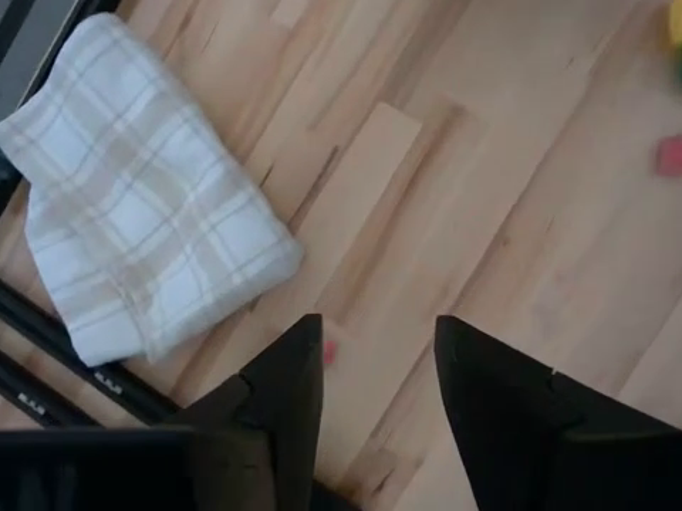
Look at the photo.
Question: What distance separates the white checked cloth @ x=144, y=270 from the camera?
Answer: The camera is 0.364 meters from the white checked cloth @ x=144, y=270.

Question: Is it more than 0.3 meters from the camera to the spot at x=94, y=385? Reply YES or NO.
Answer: YES

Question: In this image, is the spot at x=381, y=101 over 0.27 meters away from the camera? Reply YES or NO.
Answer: YES

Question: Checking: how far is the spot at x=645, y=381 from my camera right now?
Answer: Roughly 0.342 meters from the viewpoint.

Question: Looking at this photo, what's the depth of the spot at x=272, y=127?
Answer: About 0.387 meters from the camera.

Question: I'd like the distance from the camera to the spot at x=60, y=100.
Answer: It's 0.350 meters away.

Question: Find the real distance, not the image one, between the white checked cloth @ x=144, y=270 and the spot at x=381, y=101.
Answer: Approximately 0.234 meters.

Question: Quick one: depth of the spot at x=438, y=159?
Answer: About 0.368 meters from the camera.

